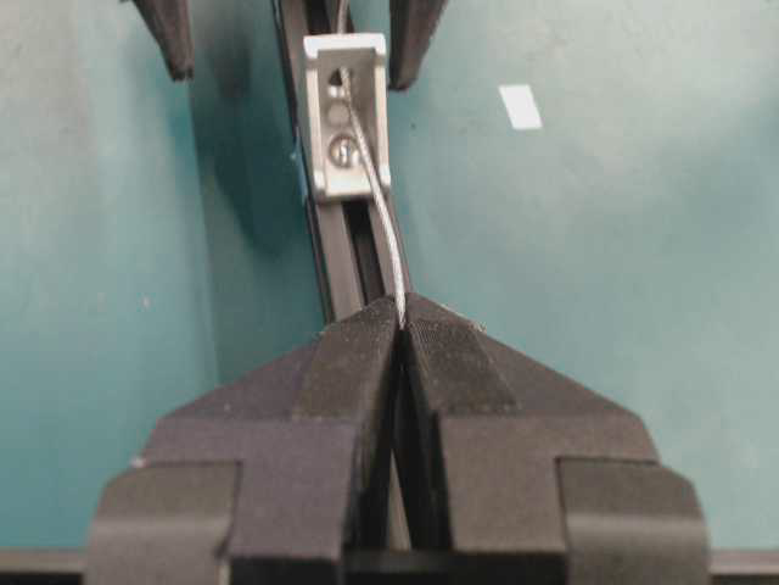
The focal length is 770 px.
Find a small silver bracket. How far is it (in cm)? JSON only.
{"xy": [338, 177], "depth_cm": 18.5}
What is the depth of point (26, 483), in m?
0.091
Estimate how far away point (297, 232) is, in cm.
22.1
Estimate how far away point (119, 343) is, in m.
0.200
